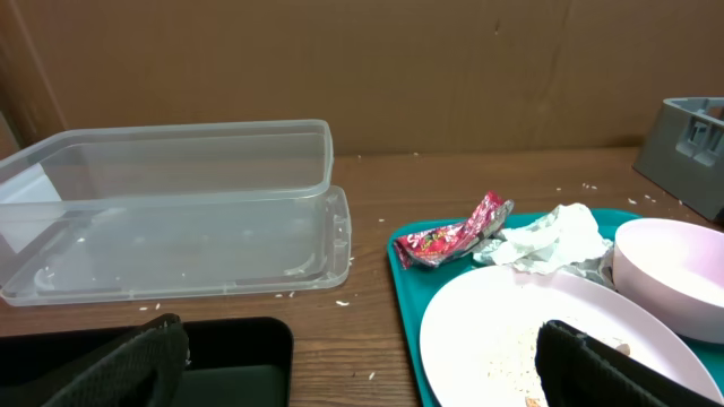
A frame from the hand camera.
Question: Within the frame, could more equal-width items be lined up side by side to the right of the bowl at x=670, y=250 than to its left?
Answer: No.

Question: When the shallow black rectangular tray at x=238, y=374 is dragged toward the photo's centre, which side of it trails, left or right?
Answer: Left.

Question: Of the right or left border of the picture, which does the bowl at x=670, y=250 sit away from?
Answer: Left.

